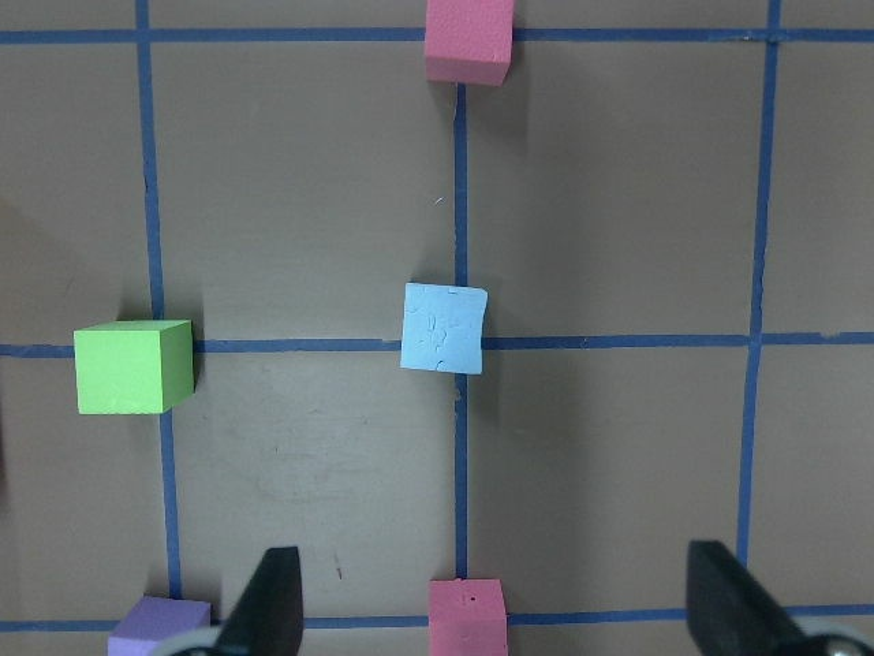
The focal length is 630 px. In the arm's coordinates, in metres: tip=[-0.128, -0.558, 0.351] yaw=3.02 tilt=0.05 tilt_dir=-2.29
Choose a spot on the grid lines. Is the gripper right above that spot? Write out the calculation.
Grid lines: at (462, 410)
Spot straight below the gripper: (447, 370)
Offset right in the picture: about 0.012 m
Offset up in the picture: about -0.034 m
Picture right, in the arm's axes = (cos(yaw), sin(yaw)) = (cos(3.02), sin(3.02)) = (-0.993, 0.121)
Picture up, in the arm's axes = (-sin(yaw), cos(yaw)) = (-0.121, -0.993)
Move = offset right * picture right + offset up * picture up = 0.012 * (-0.993, 0.121) + (-0.034) * (-0.121, -0.993) = (-0.008, 0.035) m
Goal = tip + move = (-0.128, -0.558) + (-0.008, 0.035) = (-0.136, -0.523) m
Distance to move = sqrt((-0.008)^2 + 0.035^2) = 0.036 m
Lined up (within 0.02 m)? 0.036 >= 0.02, so no
